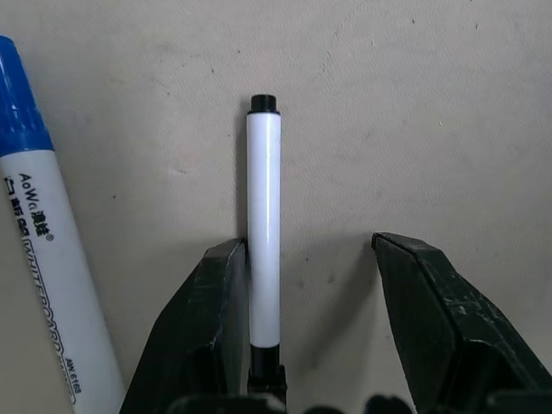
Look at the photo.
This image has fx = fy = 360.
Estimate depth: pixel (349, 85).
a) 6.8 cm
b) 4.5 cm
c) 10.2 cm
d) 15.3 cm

c) 10.2 cm

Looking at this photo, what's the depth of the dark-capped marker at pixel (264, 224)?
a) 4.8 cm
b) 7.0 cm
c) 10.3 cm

c) 10.3 cm

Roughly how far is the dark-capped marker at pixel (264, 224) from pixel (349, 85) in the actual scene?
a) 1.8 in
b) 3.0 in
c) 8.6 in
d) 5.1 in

a) 1.8 in

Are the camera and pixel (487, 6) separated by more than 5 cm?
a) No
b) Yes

b) Yes

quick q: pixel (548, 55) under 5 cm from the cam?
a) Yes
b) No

b) No

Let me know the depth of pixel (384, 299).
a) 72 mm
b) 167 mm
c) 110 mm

c) 110 mm

